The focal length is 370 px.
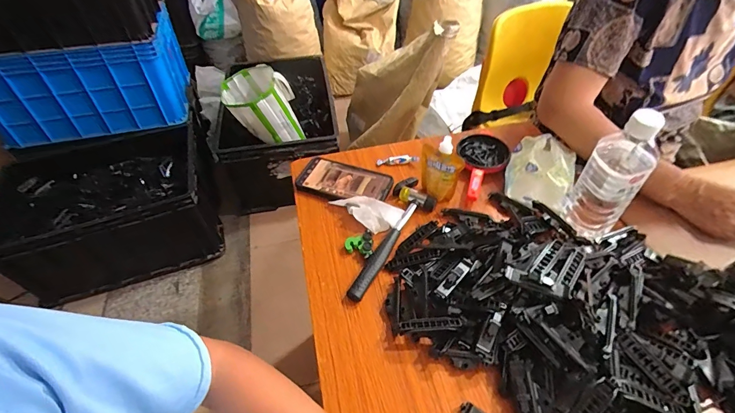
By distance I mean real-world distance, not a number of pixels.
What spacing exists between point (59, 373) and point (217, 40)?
2.190 m

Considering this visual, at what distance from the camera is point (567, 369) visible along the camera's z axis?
0.410 m

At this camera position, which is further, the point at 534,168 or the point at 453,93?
the point at 453,93

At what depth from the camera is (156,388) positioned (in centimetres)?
28.2

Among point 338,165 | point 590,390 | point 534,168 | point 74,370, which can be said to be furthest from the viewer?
point 338,165

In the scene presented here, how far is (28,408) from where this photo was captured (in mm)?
193

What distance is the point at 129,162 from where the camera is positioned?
1.450 meters

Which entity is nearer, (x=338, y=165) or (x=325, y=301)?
(x=325, y=301)

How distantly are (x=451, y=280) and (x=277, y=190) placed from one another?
1.115m

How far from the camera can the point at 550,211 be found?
0.574 m

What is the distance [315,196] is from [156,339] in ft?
1.223

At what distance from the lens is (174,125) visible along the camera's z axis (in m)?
1.414

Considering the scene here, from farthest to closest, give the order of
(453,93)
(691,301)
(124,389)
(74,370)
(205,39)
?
(205,39)
(453,93)
(691,301)
(124,389)
(74,370)

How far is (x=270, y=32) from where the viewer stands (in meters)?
1.657

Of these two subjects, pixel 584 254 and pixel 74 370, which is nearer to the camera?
pixel 74 370

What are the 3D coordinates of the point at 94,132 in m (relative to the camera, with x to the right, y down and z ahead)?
(-1.021, -0.278, 1.379)

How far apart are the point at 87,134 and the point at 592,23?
1611 mm

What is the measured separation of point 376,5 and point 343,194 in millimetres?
1569

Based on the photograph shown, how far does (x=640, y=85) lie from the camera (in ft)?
2.138

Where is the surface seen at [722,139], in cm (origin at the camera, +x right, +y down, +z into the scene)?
(86.9, -16.5, 90.4)

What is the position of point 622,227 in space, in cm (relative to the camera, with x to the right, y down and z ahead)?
(38.9, 3.2, 56.4)

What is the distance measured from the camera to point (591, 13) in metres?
0.579

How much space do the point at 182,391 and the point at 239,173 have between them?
50.21 inches
